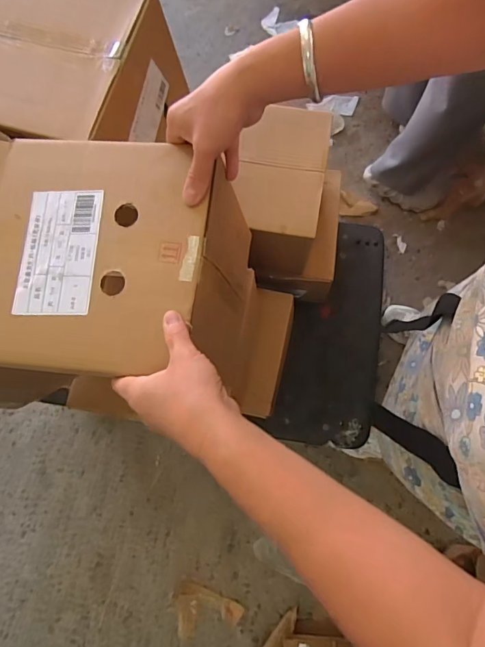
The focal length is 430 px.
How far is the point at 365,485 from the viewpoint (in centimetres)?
120.9

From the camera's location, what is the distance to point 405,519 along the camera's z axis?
3.899ft

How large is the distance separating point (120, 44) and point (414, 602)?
1.986ft

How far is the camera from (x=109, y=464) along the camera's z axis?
127.0 cm

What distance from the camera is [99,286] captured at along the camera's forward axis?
0.416 meters

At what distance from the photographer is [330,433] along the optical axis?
1061 mm

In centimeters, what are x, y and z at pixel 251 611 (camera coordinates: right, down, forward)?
(2.9, 72.6, 118.2)

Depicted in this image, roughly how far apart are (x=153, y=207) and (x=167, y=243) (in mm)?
40

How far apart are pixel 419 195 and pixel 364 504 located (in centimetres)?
120.7

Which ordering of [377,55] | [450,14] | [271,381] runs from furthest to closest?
[271,381] → [377,55] → [450,14]

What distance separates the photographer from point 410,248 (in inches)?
50.93

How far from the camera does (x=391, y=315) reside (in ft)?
4.048

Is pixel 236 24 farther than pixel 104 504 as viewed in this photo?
Yes

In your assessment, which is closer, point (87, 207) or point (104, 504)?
point (87, 207)

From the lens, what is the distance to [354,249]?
44.89 inches

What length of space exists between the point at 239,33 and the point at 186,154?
1.354m

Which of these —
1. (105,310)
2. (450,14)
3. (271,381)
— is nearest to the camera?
(450,14)

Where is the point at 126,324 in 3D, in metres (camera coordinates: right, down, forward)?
(-0.105, -0.002, 0.406)

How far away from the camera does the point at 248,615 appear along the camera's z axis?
1.181 m

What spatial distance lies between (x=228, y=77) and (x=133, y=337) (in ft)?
0.785

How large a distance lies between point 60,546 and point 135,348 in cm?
108.1

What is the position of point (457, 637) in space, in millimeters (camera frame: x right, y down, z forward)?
(115, 163, 238)

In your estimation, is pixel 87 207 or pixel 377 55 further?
pixel 87 207
